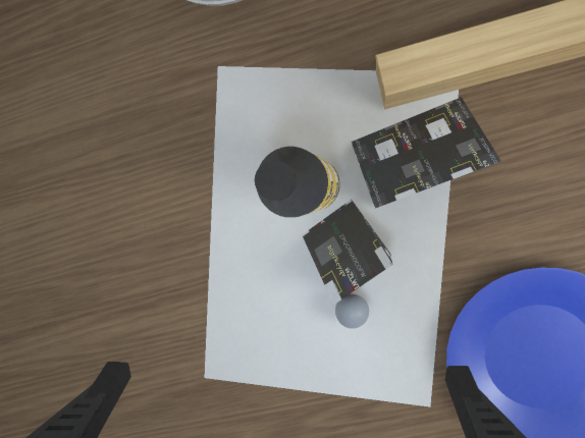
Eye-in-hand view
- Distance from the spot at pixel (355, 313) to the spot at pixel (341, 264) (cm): 6.0
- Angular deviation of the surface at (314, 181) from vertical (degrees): 26
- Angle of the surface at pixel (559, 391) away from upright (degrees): 90
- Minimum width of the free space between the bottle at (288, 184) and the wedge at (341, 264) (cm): 0.9
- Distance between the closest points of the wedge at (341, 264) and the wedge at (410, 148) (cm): 1.8
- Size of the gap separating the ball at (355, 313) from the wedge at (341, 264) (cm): 0.7
